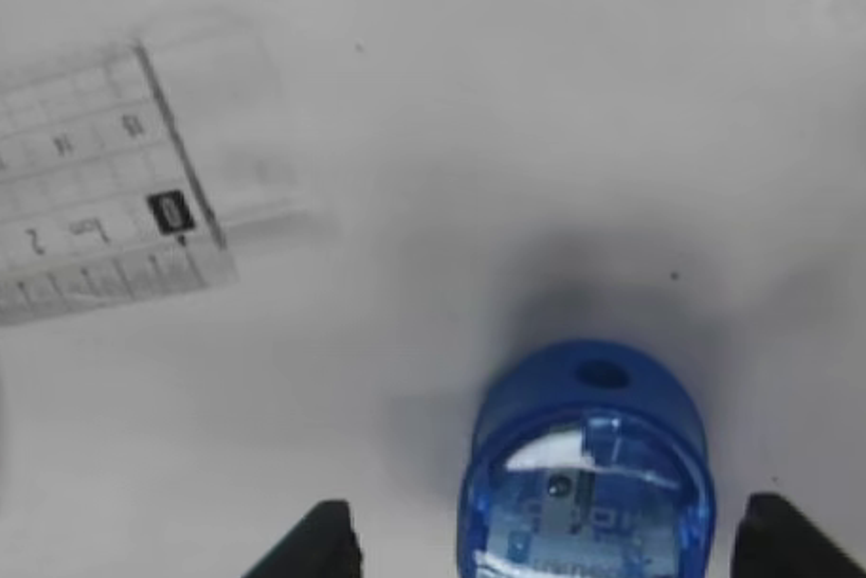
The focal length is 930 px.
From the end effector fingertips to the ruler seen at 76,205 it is 3 inches.
